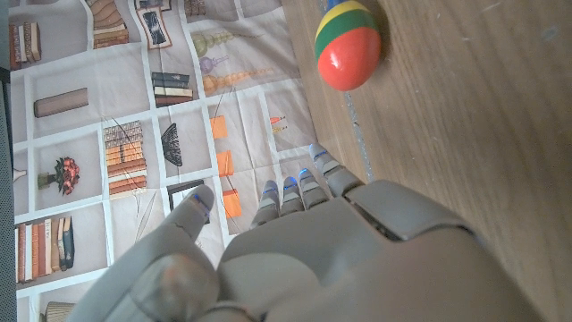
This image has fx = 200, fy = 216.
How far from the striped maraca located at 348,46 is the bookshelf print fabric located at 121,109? 63.2 cm
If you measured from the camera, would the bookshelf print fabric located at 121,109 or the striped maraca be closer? The striped maraca
